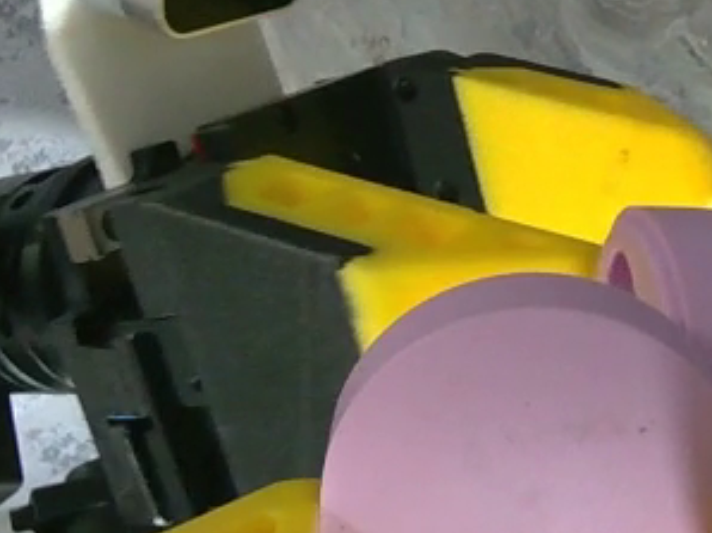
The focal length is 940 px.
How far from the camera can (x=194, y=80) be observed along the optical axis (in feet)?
0.629

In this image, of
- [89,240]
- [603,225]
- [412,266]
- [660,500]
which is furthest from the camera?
[603,225]

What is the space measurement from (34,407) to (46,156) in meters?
0.194

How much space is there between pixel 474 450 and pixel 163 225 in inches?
2.93

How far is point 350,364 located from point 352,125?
3.50 inches

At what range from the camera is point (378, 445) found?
83 millimetres

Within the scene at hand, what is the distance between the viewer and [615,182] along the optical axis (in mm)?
189

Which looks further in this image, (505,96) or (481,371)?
(505,96)

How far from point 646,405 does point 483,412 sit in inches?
0.54

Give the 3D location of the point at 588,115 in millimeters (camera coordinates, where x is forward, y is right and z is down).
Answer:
(187, 48, -31)

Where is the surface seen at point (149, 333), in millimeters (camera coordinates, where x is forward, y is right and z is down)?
(160, -32, 10)

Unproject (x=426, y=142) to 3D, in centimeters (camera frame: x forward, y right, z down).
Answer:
(21.1, 1.6, -2.8)

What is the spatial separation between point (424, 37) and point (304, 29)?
0.132 meters

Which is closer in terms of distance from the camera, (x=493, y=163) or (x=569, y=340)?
(x=569, y=340)

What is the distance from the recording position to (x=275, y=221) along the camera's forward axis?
13.6cm

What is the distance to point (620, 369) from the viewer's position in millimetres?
78

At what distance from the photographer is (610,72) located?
9.86 inches

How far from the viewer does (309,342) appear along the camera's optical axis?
0.434ft

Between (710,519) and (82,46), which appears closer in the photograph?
(710,519)

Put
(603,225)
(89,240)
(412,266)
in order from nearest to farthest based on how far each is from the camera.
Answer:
(412,266)
(89,240)
(603,225)

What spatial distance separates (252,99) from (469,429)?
13.3cm

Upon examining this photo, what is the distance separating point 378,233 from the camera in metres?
0.134

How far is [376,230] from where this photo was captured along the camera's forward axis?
0.442 ft
